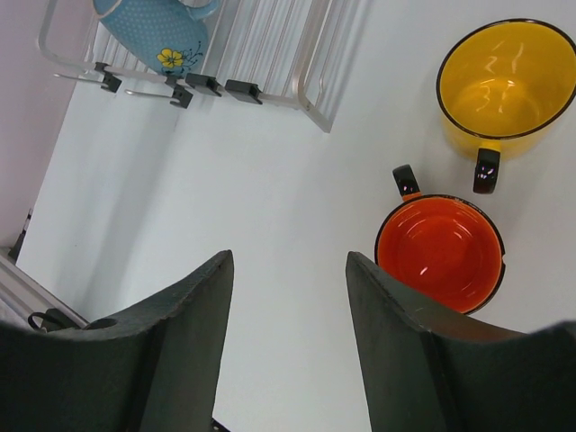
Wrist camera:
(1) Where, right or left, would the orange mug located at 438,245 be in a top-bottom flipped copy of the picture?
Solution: Right
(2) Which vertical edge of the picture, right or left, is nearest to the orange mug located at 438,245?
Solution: Right
